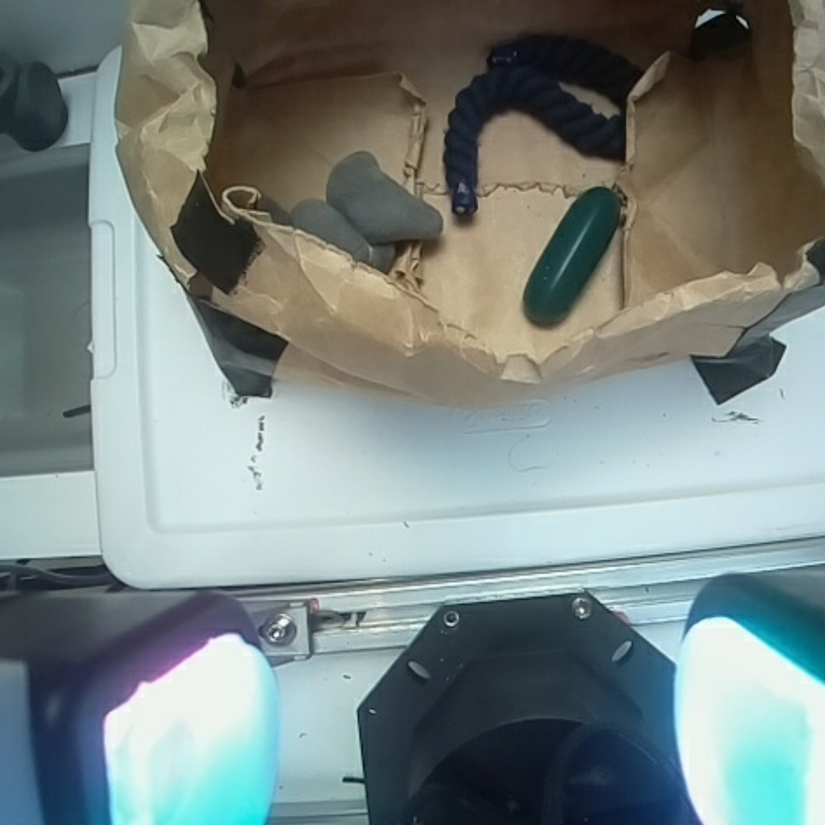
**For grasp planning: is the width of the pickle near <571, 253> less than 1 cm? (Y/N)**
N

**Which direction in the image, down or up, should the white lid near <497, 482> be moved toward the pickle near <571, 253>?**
up

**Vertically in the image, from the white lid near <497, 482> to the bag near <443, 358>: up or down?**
up

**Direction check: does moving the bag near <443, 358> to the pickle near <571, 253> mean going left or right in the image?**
right

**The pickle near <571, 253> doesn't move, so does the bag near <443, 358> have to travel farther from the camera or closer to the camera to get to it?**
farther

